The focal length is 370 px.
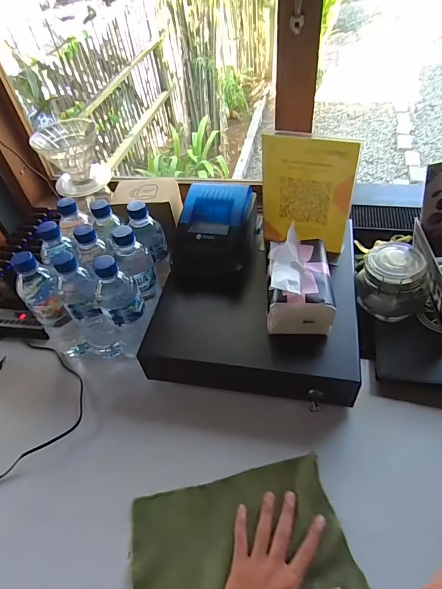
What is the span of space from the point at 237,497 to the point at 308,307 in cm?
27.6

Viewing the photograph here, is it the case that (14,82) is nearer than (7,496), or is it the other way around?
(7,496)

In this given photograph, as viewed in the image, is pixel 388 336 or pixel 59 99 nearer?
pixel 388 336

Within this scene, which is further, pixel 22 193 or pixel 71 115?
pixel 71 115

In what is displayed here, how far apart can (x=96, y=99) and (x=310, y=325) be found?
2.259 metres

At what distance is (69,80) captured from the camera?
197.4 centimetres

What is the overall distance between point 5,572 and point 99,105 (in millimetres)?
2405

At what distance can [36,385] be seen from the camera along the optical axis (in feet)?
2.130

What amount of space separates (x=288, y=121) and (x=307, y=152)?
0.198m

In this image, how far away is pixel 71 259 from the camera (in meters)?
0.537

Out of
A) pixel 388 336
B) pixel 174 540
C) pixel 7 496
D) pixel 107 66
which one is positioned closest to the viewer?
pixel 174 540

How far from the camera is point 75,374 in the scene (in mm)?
657

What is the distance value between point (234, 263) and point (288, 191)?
151 millimetres

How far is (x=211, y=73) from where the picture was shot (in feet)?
8.355

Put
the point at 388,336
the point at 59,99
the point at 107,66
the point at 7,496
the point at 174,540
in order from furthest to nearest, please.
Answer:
the point at 107,66 > the point at 59,99 > the point at 388,336 > the point at 7,496 > the point at 174,540

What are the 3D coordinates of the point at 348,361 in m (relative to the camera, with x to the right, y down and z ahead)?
(0.182, 0.096, 0.525)

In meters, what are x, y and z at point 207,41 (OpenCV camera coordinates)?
(-0.091, -1.681, 2.438)

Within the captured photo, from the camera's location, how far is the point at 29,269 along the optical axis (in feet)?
1.798

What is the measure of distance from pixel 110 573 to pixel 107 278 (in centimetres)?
37.9

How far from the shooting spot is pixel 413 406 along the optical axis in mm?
581

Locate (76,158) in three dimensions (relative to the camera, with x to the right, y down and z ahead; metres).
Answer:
(-0.252, -0.239, 0.641)

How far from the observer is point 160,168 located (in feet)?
8.176

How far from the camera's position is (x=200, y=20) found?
2358 mm
